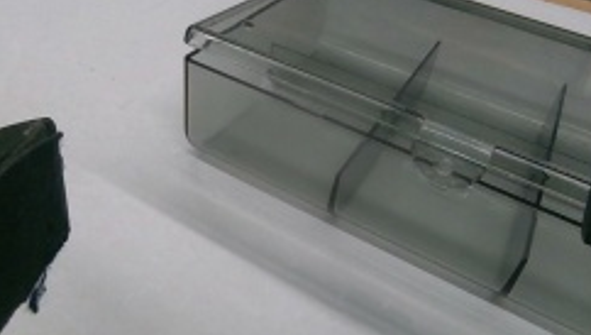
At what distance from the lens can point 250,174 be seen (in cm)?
19.3

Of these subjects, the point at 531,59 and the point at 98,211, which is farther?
the point at 531,59

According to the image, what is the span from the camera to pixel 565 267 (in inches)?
5.88

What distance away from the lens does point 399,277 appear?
0.177 meters

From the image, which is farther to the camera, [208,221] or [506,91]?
[506,91]

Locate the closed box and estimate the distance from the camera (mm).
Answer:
[482,157], 139 mm

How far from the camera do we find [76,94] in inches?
8.83

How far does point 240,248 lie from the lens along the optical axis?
0.576 ft

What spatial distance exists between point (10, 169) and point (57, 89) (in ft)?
0.569

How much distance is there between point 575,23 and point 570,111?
17.7 centimetres

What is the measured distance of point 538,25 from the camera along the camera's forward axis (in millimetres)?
230

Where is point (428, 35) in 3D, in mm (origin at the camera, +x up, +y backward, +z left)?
(62, -247, -62)

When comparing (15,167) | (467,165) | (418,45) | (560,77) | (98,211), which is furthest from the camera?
(418,45)

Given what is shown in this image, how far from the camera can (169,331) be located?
0.493ft

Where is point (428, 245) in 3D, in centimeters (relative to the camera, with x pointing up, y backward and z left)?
(-2.4, -17.0, -4.1)

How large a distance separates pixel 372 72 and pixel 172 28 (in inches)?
4.36

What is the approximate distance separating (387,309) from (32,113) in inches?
6.12

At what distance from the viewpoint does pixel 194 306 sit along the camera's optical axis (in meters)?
0.157
